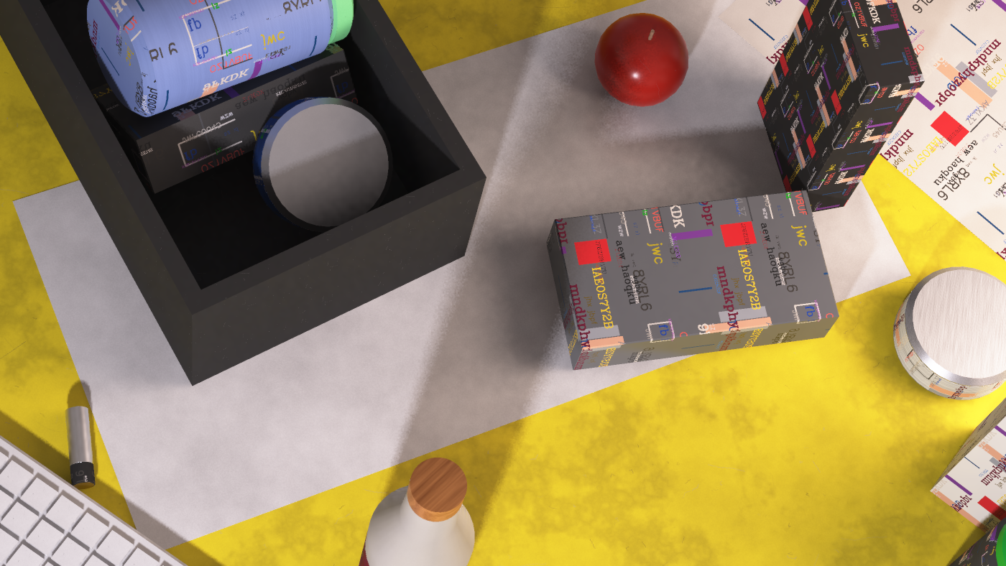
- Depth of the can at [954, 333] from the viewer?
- Roughly 1.43 meters.
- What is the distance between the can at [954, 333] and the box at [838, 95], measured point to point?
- Roughly 0.18 meters.
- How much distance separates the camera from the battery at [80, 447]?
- Roughly 1.34 meters.
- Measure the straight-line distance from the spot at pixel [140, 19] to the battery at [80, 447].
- Roughly 0.27 meters.
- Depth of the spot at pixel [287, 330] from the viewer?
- Roughly 1.39 meters.
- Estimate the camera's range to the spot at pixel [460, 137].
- Roughly 1.34 meters.
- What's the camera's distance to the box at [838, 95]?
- Roughly 1.37 meters.
